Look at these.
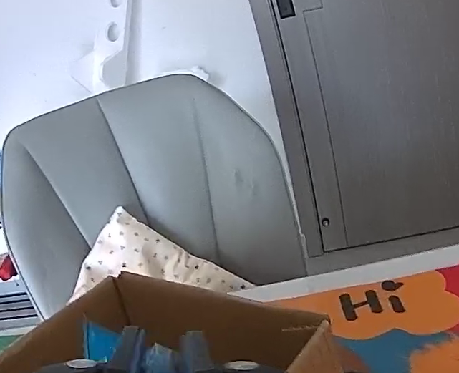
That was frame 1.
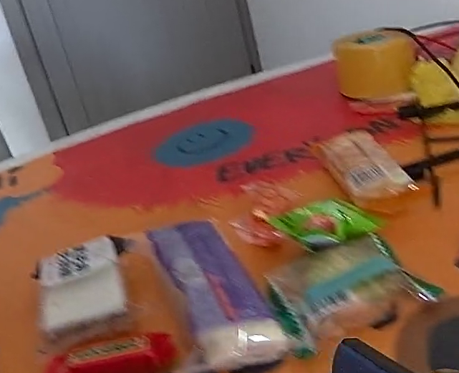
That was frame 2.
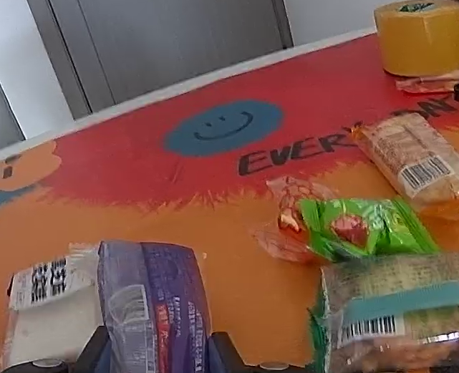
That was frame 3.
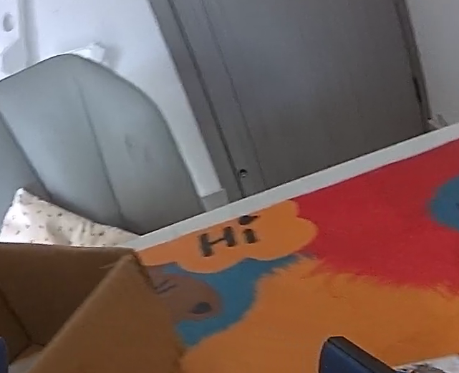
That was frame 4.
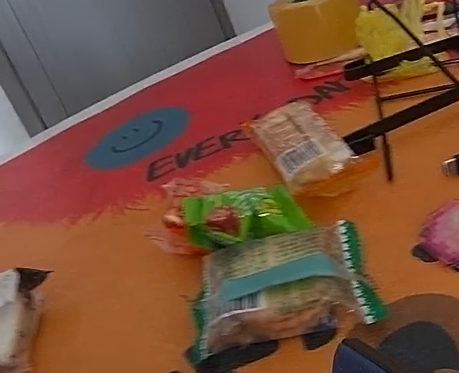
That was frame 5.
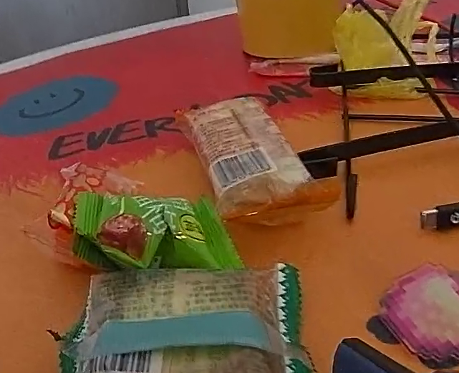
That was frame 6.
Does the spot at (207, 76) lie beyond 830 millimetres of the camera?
no
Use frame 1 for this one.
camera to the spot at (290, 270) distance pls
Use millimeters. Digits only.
920
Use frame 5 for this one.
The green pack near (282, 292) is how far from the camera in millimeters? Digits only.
218
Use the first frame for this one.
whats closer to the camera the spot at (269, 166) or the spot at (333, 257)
spot at (269, 166)
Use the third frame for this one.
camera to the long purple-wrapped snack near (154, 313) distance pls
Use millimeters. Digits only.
129
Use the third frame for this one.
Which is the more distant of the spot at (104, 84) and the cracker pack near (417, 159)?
spot at (104, 84)
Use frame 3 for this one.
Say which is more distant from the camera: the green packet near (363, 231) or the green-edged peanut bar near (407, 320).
green packet
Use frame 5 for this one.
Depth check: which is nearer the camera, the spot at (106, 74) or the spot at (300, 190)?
spot at (300, 190)
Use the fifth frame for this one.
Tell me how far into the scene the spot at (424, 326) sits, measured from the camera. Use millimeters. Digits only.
203
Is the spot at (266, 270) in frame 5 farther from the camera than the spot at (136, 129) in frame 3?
no
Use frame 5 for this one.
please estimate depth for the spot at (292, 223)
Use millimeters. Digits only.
262
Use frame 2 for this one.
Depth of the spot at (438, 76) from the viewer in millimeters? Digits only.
434
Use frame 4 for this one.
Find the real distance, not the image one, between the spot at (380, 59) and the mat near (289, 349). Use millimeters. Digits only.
1785
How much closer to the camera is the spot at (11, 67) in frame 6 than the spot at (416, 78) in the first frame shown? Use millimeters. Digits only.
1337
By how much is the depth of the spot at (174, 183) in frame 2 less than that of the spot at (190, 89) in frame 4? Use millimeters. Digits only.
1457
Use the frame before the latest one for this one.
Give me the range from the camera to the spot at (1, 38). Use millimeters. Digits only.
1746
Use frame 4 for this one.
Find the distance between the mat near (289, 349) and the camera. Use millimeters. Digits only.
325
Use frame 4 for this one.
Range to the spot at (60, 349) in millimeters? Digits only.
231
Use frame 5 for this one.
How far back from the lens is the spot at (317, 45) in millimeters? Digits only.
438
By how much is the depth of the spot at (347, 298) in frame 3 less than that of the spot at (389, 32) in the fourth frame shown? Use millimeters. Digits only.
1679
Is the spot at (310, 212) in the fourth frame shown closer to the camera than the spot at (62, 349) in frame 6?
no
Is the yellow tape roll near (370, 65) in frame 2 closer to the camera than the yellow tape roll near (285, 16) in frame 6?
no
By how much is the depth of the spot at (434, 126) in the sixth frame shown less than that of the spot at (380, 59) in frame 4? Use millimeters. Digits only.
1665
